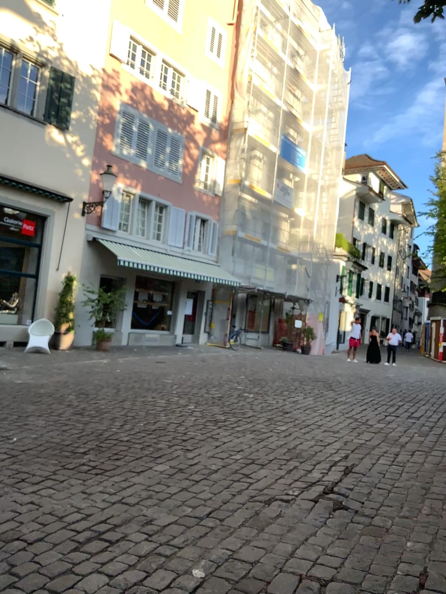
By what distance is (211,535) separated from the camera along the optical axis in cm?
279

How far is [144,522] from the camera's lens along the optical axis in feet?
9.68

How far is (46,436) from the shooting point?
15.8 feet

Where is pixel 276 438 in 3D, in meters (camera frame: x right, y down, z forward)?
(0.54, 1.48, 4.97)

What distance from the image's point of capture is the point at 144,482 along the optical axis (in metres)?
3.63

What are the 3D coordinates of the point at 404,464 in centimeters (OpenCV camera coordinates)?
(155, 148, 423)

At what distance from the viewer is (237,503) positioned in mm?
3268

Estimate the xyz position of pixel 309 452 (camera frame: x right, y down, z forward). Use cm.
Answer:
(79, 147, 451)

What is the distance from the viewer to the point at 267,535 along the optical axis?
2805 millimetres

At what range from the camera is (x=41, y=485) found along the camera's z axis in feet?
11.5

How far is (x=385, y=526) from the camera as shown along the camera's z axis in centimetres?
298

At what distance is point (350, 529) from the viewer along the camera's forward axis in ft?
9.60

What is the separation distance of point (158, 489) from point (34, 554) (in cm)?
108

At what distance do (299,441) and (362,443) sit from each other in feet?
1.99
